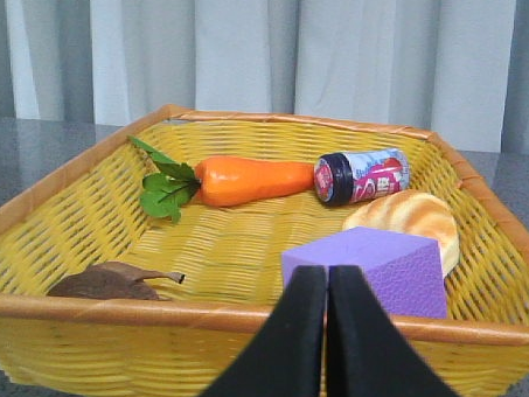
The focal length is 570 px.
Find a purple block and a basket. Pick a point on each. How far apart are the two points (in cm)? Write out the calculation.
Purple block: at (398, 263), depth ≈ 26.8 cm
Basket: at (152, 354), depth ≈ 23.1 cm
Difference in the image plane ≈ 10.7 cm
Depth difference = 26.8 − 23.1 = 3.7 cm
Straight-line distance = √(difference in the image plane² + depth difference²) = √(10.7² + 3.7²) = 11.3 cm
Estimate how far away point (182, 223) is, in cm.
46.0
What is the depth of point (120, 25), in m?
0.725
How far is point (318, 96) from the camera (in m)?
0.742
